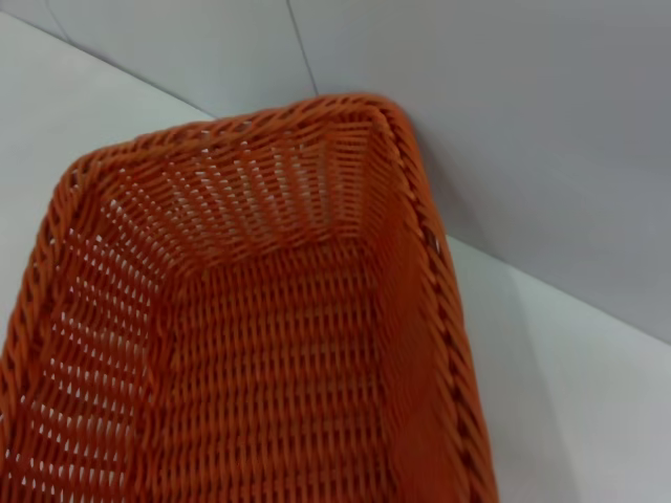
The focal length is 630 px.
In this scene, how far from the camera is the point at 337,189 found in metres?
0.393

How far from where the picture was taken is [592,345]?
354 mm

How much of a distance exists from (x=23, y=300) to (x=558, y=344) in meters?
0.287

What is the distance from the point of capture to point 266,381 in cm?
38.1

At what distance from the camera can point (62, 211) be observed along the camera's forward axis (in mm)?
358

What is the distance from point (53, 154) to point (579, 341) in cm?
45.7

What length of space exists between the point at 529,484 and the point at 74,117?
0.495 meters

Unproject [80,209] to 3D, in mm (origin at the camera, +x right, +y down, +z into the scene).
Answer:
(-150, -25, 366)

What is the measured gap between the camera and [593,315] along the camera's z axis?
0.363 meters

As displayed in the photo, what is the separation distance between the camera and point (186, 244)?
0.422 metres

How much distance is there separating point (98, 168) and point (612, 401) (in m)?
0.313

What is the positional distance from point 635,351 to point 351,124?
0.199 metres

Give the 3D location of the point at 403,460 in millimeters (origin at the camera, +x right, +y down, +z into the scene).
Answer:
(30, 104, 320)

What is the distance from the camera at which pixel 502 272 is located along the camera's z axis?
39.3 cm

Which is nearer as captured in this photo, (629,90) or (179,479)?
(629,90)

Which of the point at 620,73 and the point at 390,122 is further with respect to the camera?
the point at 390,122

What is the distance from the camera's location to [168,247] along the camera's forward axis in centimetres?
41.9

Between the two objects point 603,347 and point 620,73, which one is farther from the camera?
point 603,347

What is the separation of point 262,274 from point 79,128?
268 millimetres

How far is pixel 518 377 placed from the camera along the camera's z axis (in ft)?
1.158

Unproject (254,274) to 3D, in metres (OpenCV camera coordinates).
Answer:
(-0.060, 0.014, 0.430)
